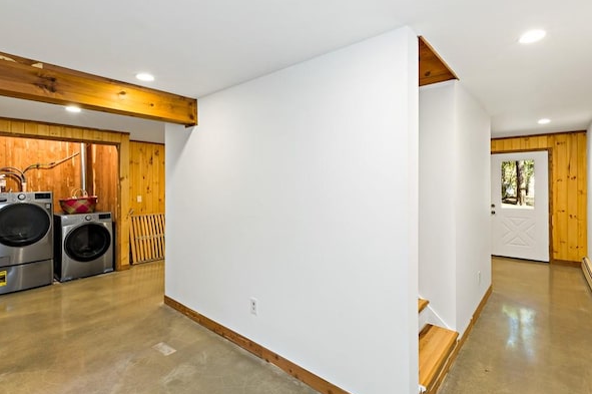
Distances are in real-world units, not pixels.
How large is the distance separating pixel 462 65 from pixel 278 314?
229cm

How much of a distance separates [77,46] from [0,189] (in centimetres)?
353

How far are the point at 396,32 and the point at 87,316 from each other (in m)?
3.85

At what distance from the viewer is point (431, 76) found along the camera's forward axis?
252cm

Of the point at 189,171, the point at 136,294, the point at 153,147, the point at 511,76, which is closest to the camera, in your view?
the point at 511,76

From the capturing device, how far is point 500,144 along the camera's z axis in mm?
5840

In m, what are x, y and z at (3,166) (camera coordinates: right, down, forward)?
(-4.46, -0.46, 4.63)

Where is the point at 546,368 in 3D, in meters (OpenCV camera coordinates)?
(1.88, 1.29, 2.41)

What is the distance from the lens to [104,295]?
12.9ft

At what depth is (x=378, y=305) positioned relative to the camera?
1.86 metres

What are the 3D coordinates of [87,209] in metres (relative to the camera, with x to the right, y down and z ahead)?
(-3.37, 0.19, 4.95)

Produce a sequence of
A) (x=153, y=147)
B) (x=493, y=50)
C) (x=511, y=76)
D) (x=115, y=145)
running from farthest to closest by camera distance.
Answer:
(x=153, y=147) > (x=115, y=145) > (x=511, y=76) > (x=493, y=50)

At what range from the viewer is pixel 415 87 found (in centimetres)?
179

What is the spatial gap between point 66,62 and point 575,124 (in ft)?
20.4

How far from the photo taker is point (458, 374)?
7.65 ft

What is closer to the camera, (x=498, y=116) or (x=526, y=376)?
(x=526, y=376)

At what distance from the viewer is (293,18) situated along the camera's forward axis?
1614mm

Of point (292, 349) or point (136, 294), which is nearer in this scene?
point (292, 349)

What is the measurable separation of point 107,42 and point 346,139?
1.58m

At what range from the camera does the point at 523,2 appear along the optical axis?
1.51m

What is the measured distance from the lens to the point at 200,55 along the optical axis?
82.2 inches

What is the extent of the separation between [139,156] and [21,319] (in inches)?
132
